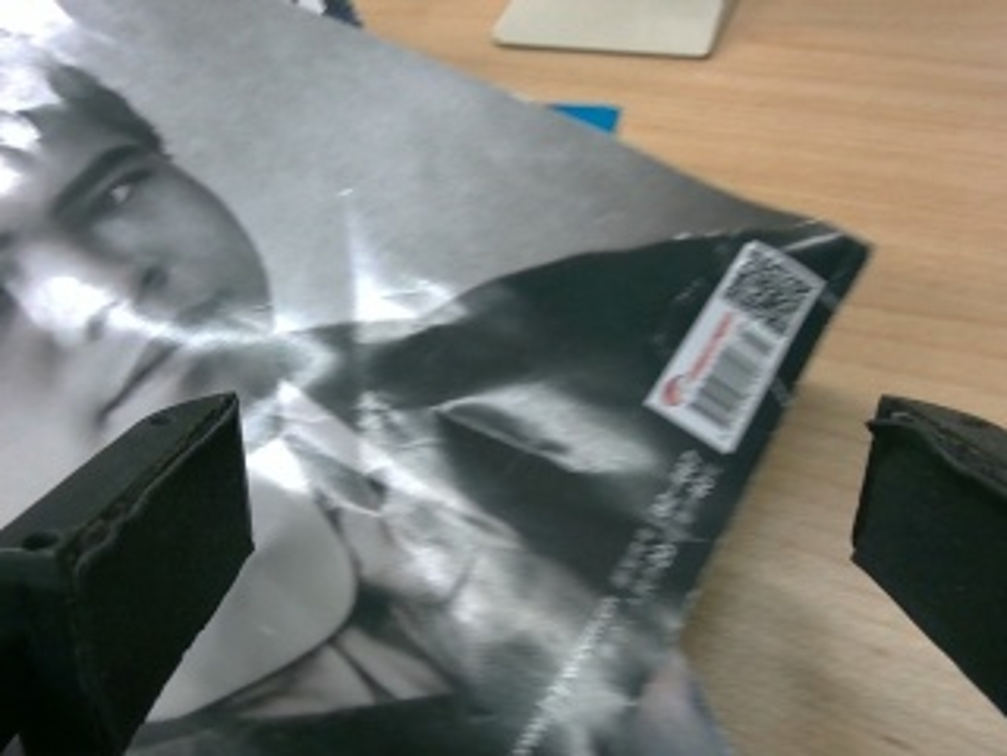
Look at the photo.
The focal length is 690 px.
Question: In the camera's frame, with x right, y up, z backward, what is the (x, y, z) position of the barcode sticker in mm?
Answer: [42, 7, -113]

